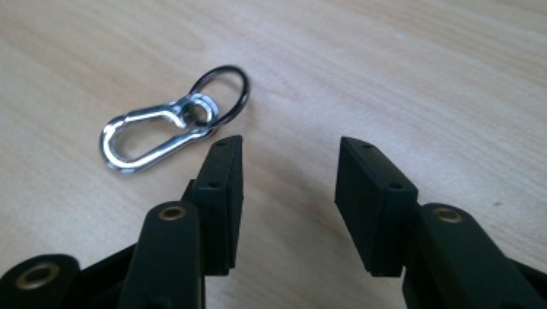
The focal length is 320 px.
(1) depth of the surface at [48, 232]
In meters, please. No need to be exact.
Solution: 0.12 m
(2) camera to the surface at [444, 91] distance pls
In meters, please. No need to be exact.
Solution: 0.13 m
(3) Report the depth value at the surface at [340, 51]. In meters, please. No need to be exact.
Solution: 0.14 m
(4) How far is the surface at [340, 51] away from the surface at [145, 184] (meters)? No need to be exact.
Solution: 0.10 m
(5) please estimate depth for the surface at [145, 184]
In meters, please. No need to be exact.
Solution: 0.13 m
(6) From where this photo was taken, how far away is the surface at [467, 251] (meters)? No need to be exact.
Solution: 0.06 m
